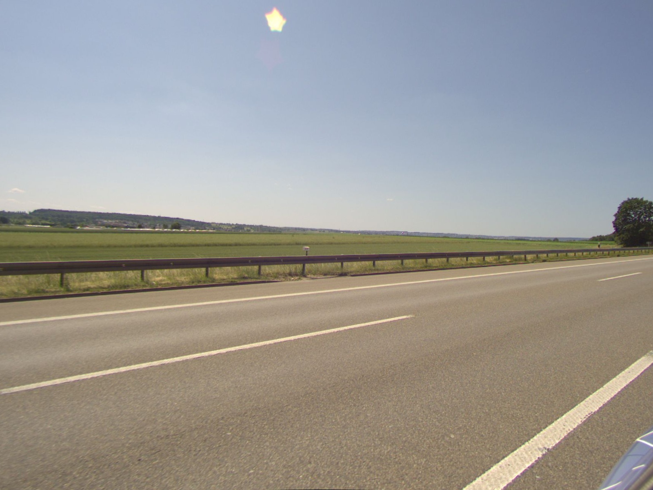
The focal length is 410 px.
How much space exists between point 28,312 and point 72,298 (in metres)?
2.02

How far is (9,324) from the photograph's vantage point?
6837 millimetres

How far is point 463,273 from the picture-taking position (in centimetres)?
1833

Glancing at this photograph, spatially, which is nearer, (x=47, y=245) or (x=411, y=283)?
(x=411, y=283)

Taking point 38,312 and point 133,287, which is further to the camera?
point 133,287

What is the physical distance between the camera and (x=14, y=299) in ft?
30.3

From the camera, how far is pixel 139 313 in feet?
26.5

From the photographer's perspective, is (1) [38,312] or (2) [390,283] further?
(2) [390,283]

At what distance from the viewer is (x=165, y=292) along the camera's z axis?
11.2 m

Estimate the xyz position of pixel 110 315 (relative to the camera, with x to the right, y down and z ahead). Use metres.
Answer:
(-4.15, 1.30, 7.80)

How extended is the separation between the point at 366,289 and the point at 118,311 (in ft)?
22.2

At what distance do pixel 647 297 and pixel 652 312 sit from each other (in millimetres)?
3080

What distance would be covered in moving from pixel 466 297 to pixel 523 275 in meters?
8.93

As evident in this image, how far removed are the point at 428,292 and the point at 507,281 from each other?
5.07 m

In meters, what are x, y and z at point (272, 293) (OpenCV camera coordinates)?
(-1.48, 1.28, 11.22)

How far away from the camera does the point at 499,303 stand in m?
9.69

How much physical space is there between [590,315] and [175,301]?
9.13 m

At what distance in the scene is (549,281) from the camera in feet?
49.7

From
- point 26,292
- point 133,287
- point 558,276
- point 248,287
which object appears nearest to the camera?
point 26,292

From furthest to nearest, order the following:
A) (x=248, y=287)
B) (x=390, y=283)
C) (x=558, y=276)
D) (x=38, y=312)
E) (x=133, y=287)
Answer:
(x=558, y=276), (x=390, y=283), (x=248, y=287), (x=133, y=287), (x=38, y=312)

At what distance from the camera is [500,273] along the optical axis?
18.3 m

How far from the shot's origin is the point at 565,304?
9.62 m

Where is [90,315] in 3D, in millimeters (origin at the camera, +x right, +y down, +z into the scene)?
(-4528, 1308, 7764)
